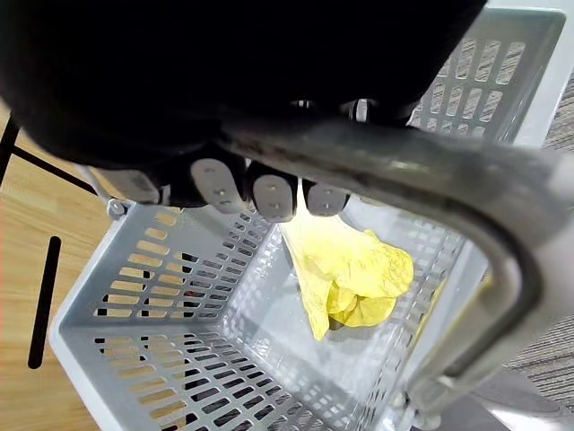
> Could you check if the spot at pixel <144, 308> is closer to the camera than 10 centimetres? Yes or no?
No
> In this image, is the basket located at <135, 287> over 43 centimetres away from the camera? Yes or no?
No
> Compare the spot at pixel <230, 331> with the spot at pixel <252, 383>: which one is closer to the camera?
The spot at pixel <252, 383>
> Looking at this photo, is the spot at pixel <331, 340> or the spot at pixel <492, 21> farther from where the picture was taken?
The spot at pixel <331, 340>
> i need the depth for the spot at pixel <327, 365>
(in centimetres) No need to be exact. Don't use digits.
Twenty-nine centimetres
> how far away is the spot at pixel <105, 331> from the camera in this shot
(in centimetres) No need to be exact. Don't use digits.
Twenty-five centimetres
